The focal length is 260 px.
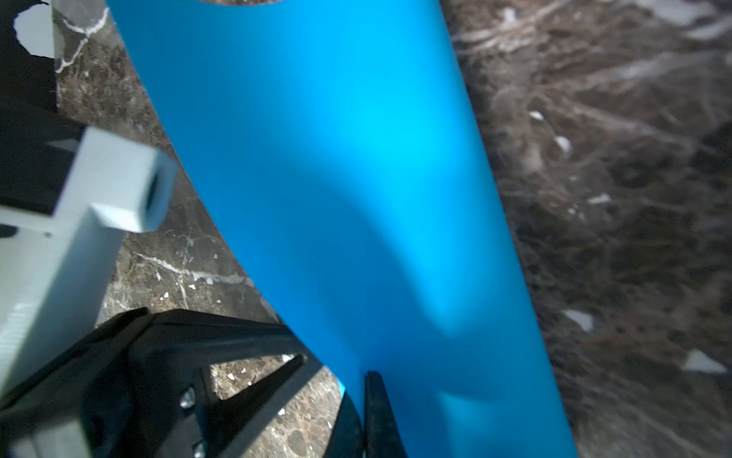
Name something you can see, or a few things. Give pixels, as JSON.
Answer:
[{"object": "paper", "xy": [336, 178]}]

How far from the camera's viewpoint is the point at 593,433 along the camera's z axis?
0.087 m

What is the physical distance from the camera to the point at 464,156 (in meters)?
0.091

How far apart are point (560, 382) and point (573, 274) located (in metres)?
0.037

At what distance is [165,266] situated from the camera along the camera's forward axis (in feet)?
0.776

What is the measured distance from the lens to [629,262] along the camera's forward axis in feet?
0.260

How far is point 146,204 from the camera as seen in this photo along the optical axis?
0.083 metres

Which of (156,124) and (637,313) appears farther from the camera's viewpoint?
(156,124)

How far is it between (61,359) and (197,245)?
12.9cm

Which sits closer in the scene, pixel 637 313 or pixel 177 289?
pixel 637 313

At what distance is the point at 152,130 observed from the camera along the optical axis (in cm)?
22.5

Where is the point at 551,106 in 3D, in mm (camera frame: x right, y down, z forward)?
(63, -40, 86)

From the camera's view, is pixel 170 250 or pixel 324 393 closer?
pixel 324 393

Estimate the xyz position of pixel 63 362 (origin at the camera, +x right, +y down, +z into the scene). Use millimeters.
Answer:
(-96, 38, 82)

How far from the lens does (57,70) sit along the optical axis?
342mm

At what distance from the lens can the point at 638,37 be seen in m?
0.074

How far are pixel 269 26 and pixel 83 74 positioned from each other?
36.2 cm

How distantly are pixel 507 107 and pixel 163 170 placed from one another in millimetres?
123
